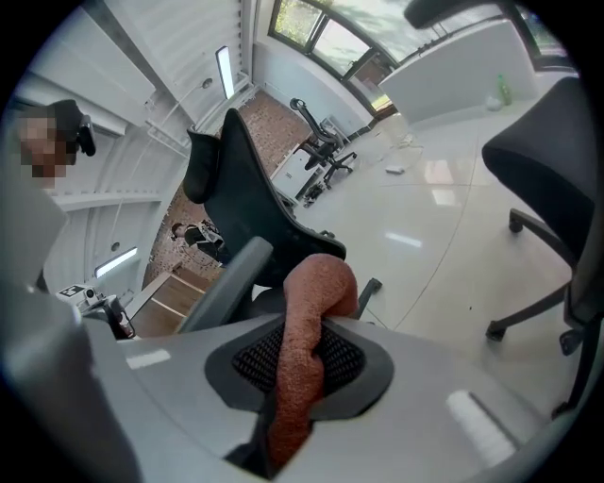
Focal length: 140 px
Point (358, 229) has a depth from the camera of 1.04 metres.
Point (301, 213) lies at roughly 2.40 metres from the camera.
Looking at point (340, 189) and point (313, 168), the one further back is point (313, 168).
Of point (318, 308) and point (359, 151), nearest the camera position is point (318, 308).
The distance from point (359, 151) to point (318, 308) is 2.51 metres.
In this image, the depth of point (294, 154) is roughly 2.74 metres.
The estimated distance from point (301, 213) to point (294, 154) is 1.43 metres.
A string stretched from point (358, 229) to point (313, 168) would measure 2.48 metres.
